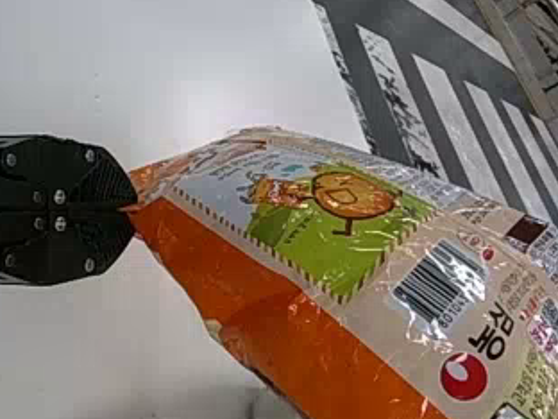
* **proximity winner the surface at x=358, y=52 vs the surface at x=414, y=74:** The surface at x=358, y=52
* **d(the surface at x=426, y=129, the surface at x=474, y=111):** 1.20 meters
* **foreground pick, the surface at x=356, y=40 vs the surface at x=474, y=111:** The surface at x=356, y=40
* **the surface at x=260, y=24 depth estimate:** 0.53 meters
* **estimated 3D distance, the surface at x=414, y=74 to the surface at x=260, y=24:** 2.87 meters
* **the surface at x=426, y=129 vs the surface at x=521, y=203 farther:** The surface at x=521, y=203
